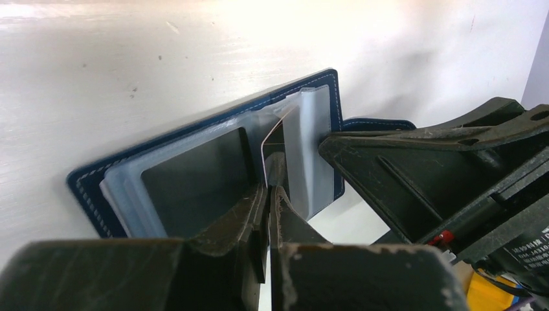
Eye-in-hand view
Q: Camera-to-point at column 286, row 236 range?
1) 13.1 inches
2) 1.5 inches
3) 6.4 inches
4) 3.1 inches
A: 4
Q: How far is the point at column 83, row 78 to the point at column 45, row 140?
1) 1.1 inches
2) 4.6 inches
3) 0.5 inches
4) 2.2 inches
A: 1
Q: please estimate depth for the point at column 122, row 193
1) 16.7 inches
2) 4.7 inches
3) 2.5 inches
4) 8.9 inches
A: 2
Q: what is distance of the point at column 120, row 118 to the camera
1) 4.6 inches
2) 35.2 inches
3) 17.9 inches
4) 9.1 inches
A: 1
